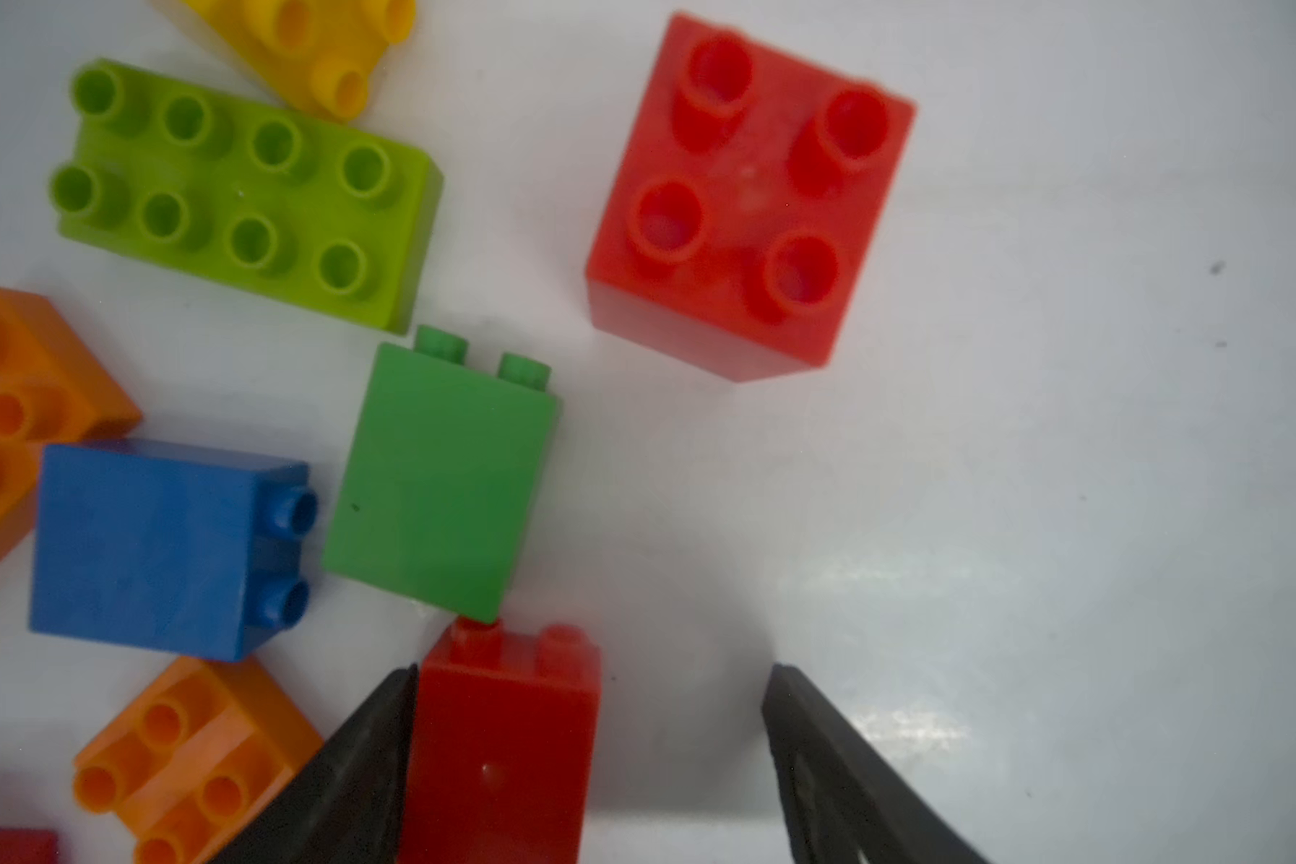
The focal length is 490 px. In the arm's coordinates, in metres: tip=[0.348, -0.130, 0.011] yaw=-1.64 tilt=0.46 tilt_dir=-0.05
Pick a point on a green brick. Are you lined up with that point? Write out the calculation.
Green brick: pixel (443, 479)
Going straight down, the gripper lands at: (596, 697)
Error right in the picture ≈ -0.025 m
Error up in the picture ≈ 0.041 m
Picture right, in the arm's axes = (cos(yaw), sin(yaw)) = (cos(-1.64), sin(-1.64)) = (-0.069, -0.998)
Picture up, in the arm's axes = (-sin(yaw), cos(yaw)) = (0.998, -0.069)
Move = error right × picture right + error up × picture up = -0.025 × (-0.069, -0.998) + 0.041 × (0.998, -0.069) = (0.043, 0.022) m
Goal = tip + move = (0.348, -0.130) + (0.043, 0.022) = (0.391, -0.108) m
Distance to move = √(0.043² + 0.022²) = 0.048 m
Lined up (within 0.02 m)? 0.048 ≥ 0.02, so no
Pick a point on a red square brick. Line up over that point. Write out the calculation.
Red square brick: pixel (743, 204)
Going straight down, the gripper lands at: (596, 697)
Error right in the picture ≈ 0.018 m
Error up in the picture ≈ 0.074 m
Picture right, in the arm's axes = (cos(yaw), sin(yaw)) = (cos(-1.64), sin(-1.64)) = (-0.069, -0.998)
Picture up, in the arm's axes = (-sin(yaw), cos(yaw)) = (0.998, -0.069)
Move = error right × picture right + error up × picture up = 0.018 × (-0.069, -0.998) + 0.074 × (0.998, -0.069) = (0.073, -0.023) m
Goal = tip + move = (0.348, -0.130) + (0.073, -0.023) = (0.421, -0.153) m
Distance to move = √(0.073² + (-0.023)²) = 0.077 m
Lined up before moving (within 0.02 m)? 0.077 ≥ 0.02, so no
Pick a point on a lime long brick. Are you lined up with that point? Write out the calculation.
Lime long brick: pixel (248, 196)
Going straight down, the gripper lands at: (596, 697)
Error right in the picture ≈ -0.061 m
Error up in the picture ≈ 0.088 m
Picture right, in the arm's axes = (cos(yaw), sin(yaw)) = (cos(-1.64), sin(-1.64)) = (-0.069, -0.998)
Picture up, in the arm's axes = (-sin(yaw), cos(yaw)) = (0.998, -0.069)
Move = error right × picture right + error up × picture up = -0.061 × (-0.069, -0.998) + 0.088 × (0.998, -0.069) = (0.092, 0.055) m
Goal = tip + move = (0.348, -0.130) + (0.092, 0.055) = (0.440, -0.075) m
Distance to move = √(0.092² + 0.055²) = 0.107 m
Lined up (within 0.02 m)? 0.107 ≥ 0.02, so no
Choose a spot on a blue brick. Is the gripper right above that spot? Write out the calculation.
Blue brick: pixel (149, 549)
Going straight down, the gripper lands at: (596, 697)
Error right in the picture ≈ -0.075 m
Error up in the picture ≈ 0.030 m
Picture right, in the arm's axes = (cos(yaw), sin(yaw)) = (cos(-1.64), sin(-1.64)) = (-0.069, -0.998)
Picture up, in the arm's axes = (-sin(yaw), cos(yaw)) = (0.998, -0.069)
Move = error right × picture right + error up × picture up = -0.075 × (-0.069, -0.998) + 0.030 × (0.998, -0.069) = (0.035, 0.073) m
Goal = tip + move = (0.348, -0.130) + (0.035, 0.073) = (0.383, -0.057) m
Distance to move = √(0.035² + 0.073²) = 0.081 m
Lined up (within 0.02 m)? 0.081 ≥ 0.02, so no
